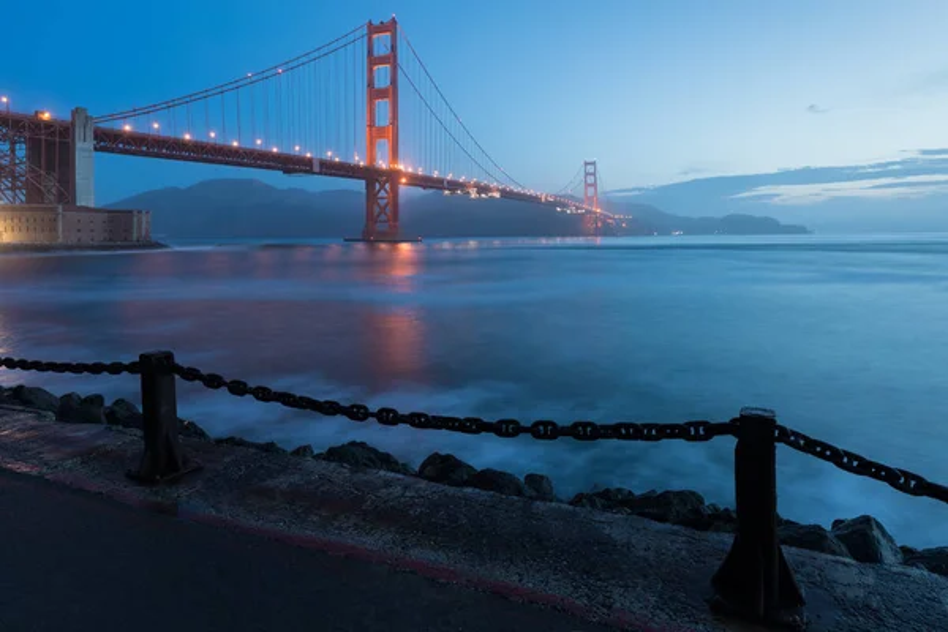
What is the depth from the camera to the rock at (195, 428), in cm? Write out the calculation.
Edge pixels: (178, 428), (209, 435)
Actual size across the view ≈ 24.2 cm
Size in pixels = √((209 − 178)² + (435 − 428)²) = 32 px
Focal length ≈ 670 px
Distance from the camera = focal length × actual size / size in pixels = 670 × 24.2 / 32 = 506.7 cm
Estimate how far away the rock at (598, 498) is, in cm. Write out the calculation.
Edge pixels: (569, 500), (632, 499)
Actual size across the view ≈ 37.1 cm
Size in pixels = √((632 − 569)² + (500 − 499)²) = 63 px
Distance from the camera = focal length × actual size / size in pixels = 670 × 37.1 / 63 = 394.6 cm
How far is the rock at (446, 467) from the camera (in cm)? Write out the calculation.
Edge pixels: (420, 463), (473, 476)
Actual size across the view ≈ 34.8 cm
Size in pixels = √((473 − 420)² + (476 − 463)²) = 55 px
Distance from the camera = focal length × actual size / size in pixels = 670 × 34.8 / 55 = 423.9 cm
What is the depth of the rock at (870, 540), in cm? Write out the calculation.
Edge pixels: (831, 524), (901, 562)
Actual size across the view ≈ 37.3 cm
Size in pixels = √((901 − 831)² + (562 − 524)²) = 80 px
Distance from the camera = focal length × actual size / size in pixels = 670 × 37.3 / 80 = 312.4 cm
